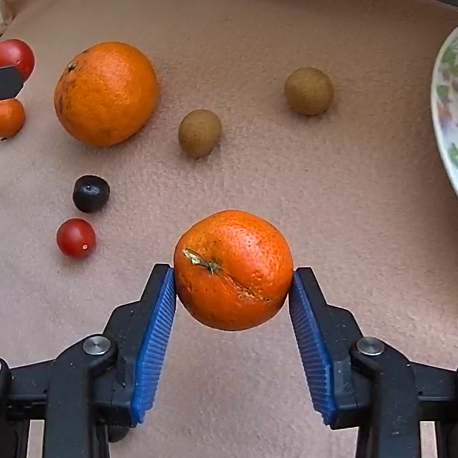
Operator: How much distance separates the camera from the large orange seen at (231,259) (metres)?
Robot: It's roughly 0.106 m from the lens.
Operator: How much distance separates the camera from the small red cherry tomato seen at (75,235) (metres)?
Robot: It's roughly 0.202 m from the lens.
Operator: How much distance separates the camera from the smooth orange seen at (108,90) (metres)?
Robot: It's roughly 0.203 m from the lens.
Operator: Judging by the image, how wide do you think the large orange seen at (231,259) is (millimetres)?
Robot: That'd be about 37 mm.
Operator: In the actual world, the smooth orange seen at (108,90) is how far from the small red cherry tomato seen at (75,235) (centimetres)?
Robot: Best guess: 8.7 cm.
